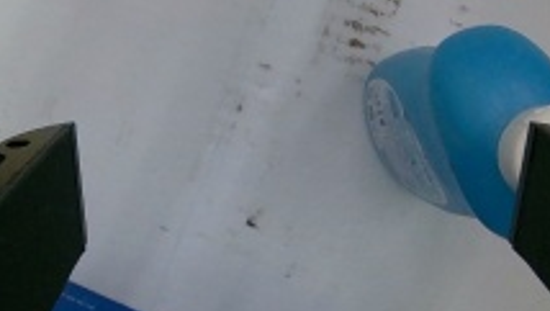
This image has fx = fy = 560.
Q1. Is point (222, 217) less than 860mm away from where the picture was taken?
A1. Yes

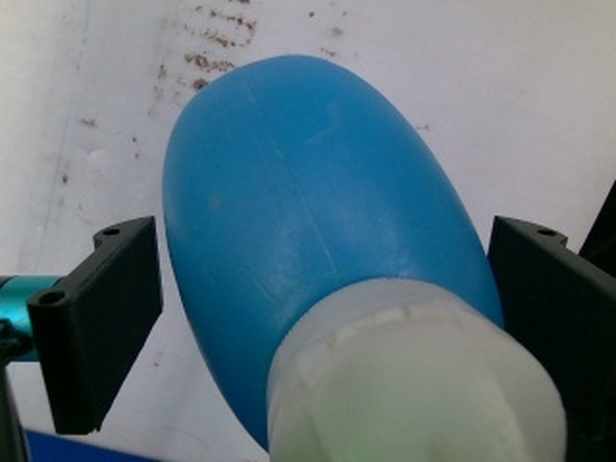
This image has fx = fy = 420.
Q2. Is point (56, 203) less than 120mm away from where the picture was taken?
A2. No

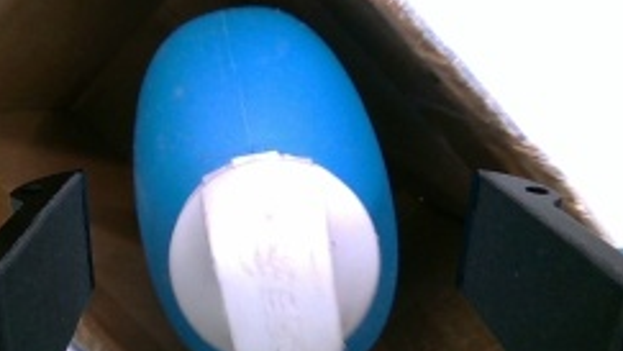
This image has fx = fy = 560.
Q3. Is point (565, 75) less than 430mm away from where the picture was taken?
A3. Yes

